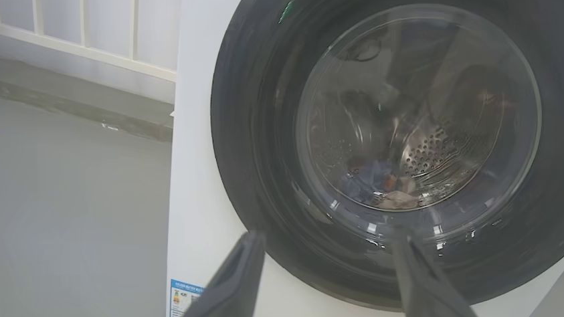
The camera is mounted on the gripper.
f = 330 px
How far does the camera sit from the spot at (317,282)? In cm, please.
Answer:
44.3cm
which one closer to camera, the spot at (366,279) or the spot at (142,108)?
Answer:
the spot at (366,279)
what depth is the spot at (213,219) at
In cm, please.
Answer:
48.8cm
